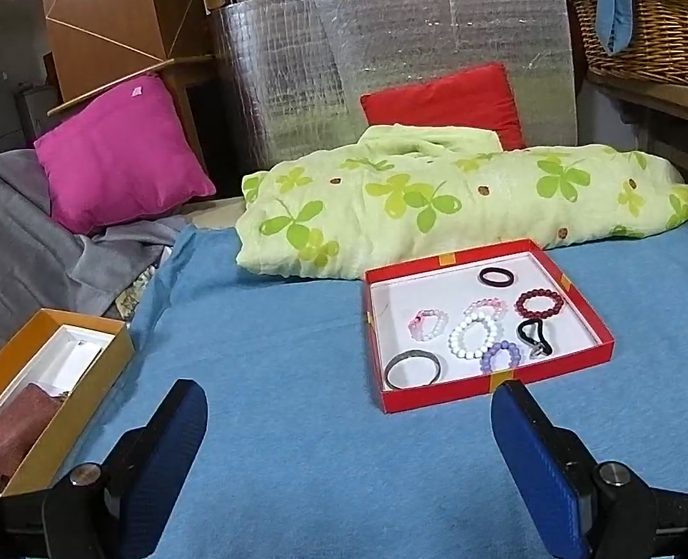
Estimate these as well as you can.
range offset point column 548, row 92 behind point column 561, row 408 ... 66.8 centimetres
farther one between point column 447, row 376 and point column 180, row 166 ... point column 180, row 166
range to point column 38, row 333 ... 60.5 centimetres
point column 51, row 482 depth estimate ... 41.4 centimetres
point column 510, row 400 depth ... 10.5 centimetres
